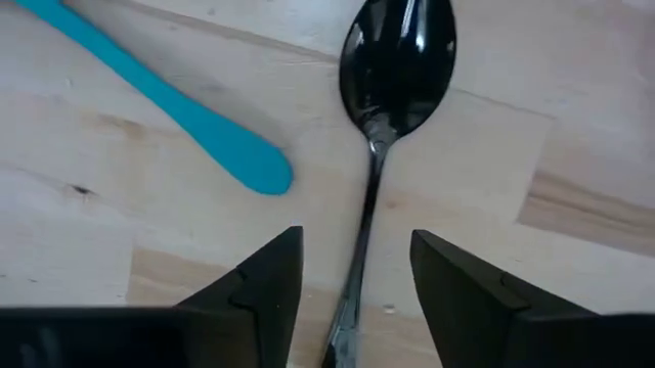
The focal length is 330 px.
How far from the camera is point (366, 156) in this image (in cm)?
13.2

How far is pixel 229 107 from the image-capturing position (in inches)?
5.07

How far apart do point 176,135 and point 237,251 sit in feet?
0.176

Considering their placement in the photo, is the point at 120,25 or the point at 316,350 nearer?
the point at 120,25

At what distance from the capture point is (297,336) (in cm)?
14.9

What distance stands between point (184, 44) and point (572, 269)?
0.181 meters

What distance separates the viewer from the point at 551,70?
0.406 ft

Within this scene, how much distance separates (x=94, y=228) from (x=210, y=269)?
2.04 inches

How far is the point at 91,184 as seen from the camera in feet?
0.447

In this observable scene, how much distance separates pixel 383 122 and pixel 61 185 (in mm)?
133

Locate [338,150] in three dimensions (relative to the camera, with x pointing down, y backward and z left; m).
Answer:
(-0.014, -0.131, -0.004)

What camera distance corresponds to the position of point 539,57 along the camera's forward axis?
0.403 feet

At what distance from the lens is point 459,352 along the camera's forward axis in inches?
2.95

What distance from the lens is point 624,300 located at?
142mm

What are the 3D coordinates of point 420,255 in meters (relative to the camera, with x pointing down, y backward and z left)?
(0.020, -0.094, -0.026)

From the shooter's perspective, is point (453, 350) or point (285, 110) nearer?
point (453, 350)
